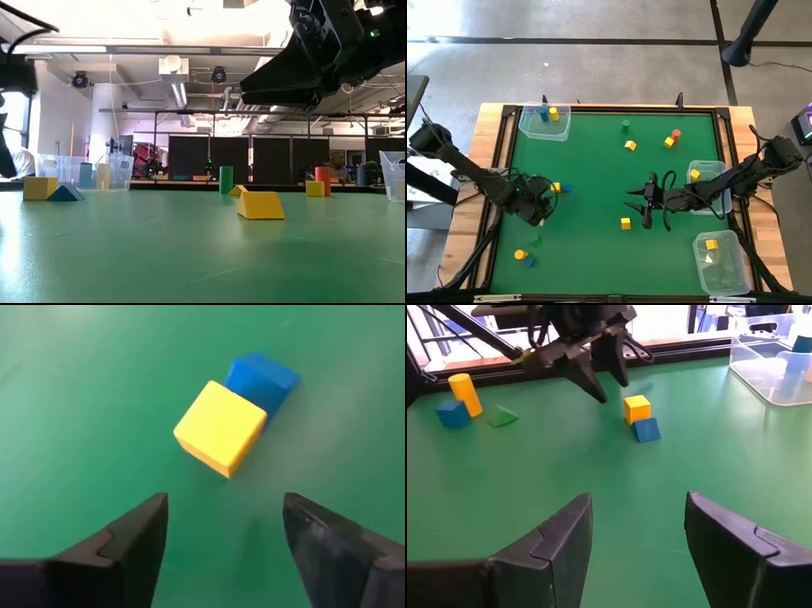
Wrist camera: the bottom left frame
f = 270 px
### Relative to the gripper's current aim, how far over and up or down is the blue block at (264, 380)?
(a) 2.1cm left and 4.5cm up
(b) 2.1cm right and 4.5cm up
(c) 2.1cm right and 4.5cm down
(d) 2.1cm left and 4.5cm down
b

### how far till the fingertips are even with the blue block at (264, 380)
(a) 11.7cm
(b) 5.1cm
(c) 17.8cm
(d) 7.7cm
b

### I need to know whether the yellow cube at (221, 429) is less than 1.5cm from the hand's fingertips.
(a) Yes
(b) No
b

